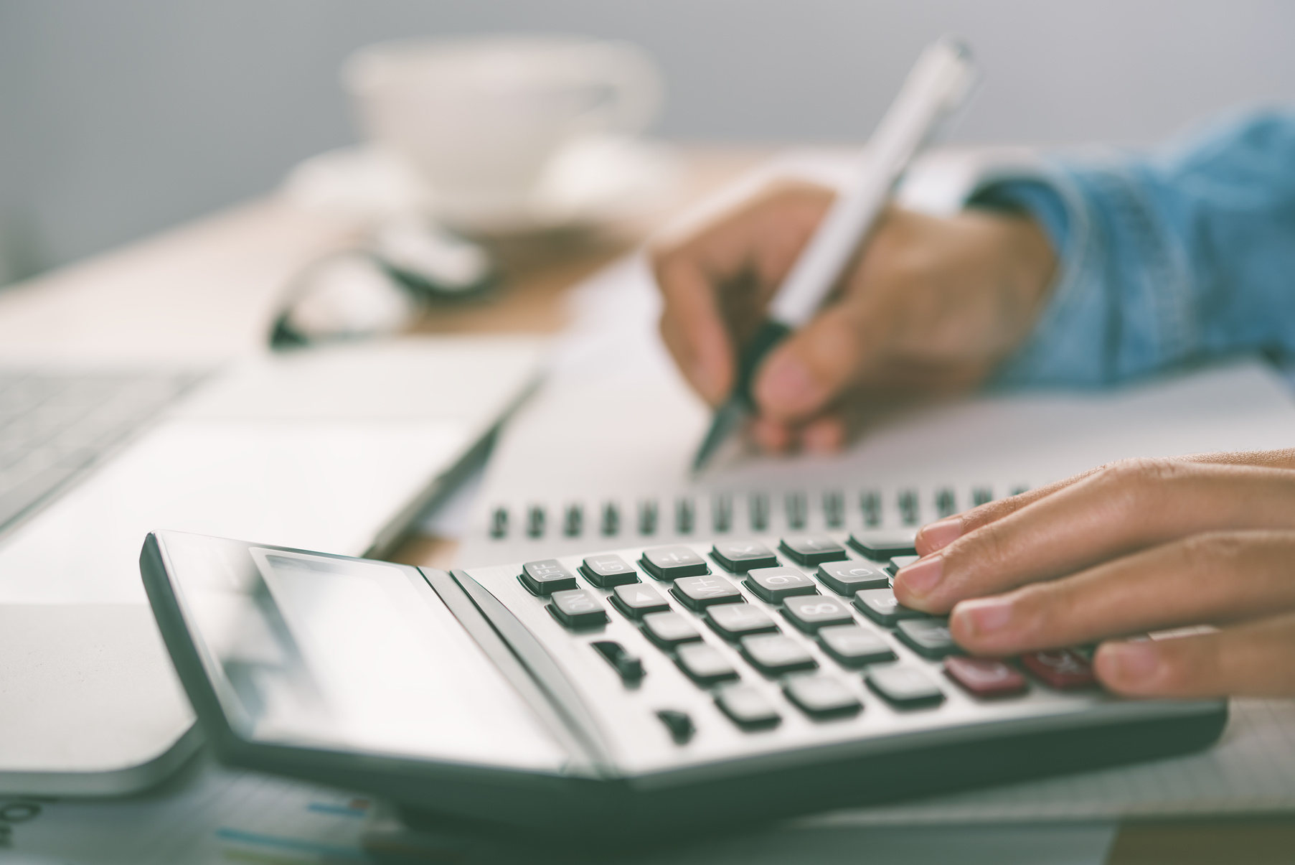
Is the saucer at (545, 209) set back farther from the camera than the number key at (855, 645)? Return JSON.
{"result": true}
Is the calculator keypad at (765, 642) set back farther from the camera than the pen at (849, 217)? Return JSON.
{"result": false}
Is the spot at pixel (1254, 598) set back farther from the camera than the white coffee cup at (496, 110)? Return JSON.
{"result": false}
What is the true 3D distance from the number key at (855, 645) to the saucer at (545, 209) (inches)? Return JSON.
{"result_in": 15.2}
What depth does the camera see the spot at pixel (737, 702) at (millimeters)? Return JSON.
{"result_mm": 261}
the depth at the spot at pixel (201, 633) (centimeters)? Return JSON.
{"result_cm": 26.8}
